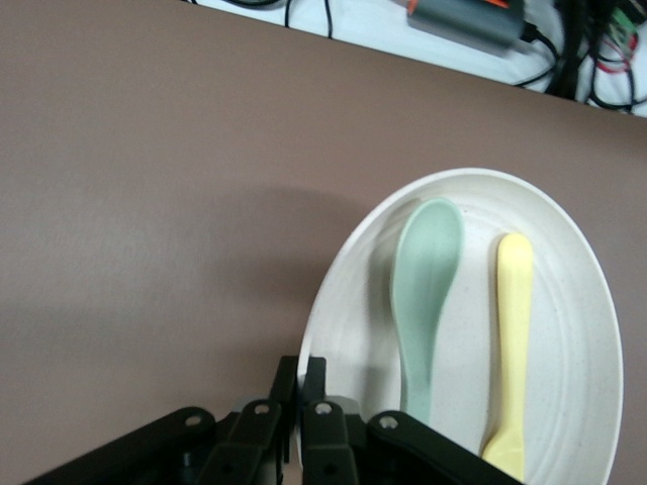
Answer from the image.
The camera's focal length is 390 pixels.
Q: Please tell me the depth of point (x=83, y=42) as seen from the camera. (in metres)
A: about 0.284 m
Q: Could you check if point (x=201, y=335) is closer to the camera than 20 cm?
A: no
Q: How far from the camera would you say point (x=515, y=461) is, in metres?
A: about 0.188 m
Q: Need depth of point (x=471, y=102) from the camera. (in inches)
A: about 13.3 in
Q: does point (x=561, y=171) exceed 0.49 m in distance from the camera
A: no
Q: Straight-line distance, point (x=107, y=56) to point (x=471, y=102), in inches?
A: about 11.5 in
